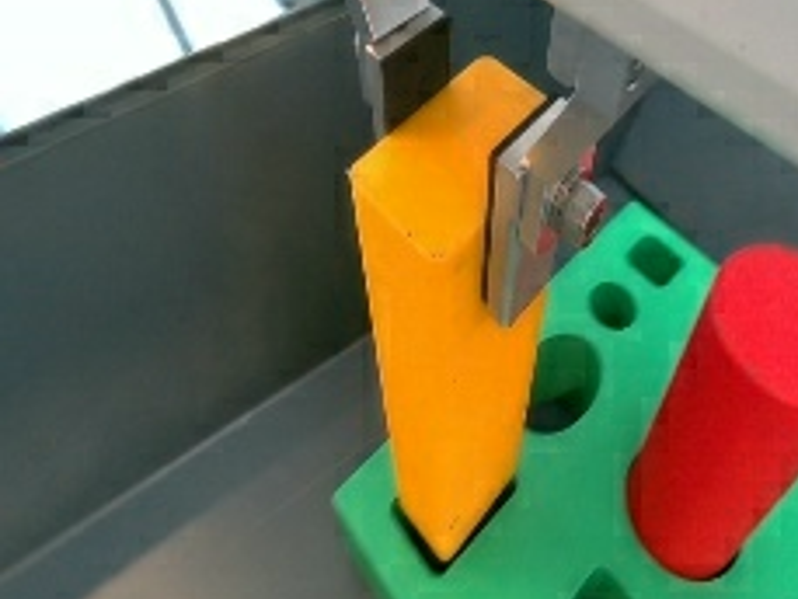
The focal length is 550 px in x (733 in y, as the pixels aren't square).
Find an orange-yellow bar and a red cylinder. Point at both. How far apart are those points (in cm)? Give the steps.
Orange-yellow bar: pixel (458, 384), depth ~ 16.2 cm
Red cylinder: pixel (782, 349), depth ~ 16.1 cm
Offset in the image plane ~ 9.7 cm
Depth offset = 16.2 - 16.1 = 0.1 cm
Straight-line distance = sqrt(offset in the image plane**2 + depth offset**2) = sqrt(9.7**2 + 0.1**2) = 9.7 cm
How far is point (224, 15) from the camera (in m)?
0.32
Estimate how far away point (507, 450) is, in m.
0.23
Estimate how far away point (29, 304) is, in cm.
24.7
